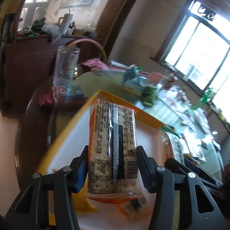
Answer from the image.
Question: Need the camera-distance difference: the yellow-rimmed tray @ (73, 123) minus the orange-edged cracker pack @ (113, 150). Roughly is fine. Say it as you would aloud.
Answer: Nine centimetres

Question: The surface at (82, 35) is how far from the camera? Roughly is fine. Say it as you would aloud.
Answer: One hundred four centimetres

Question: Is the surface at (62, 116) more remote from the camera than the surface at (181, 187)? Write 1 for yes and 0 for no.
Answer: 1

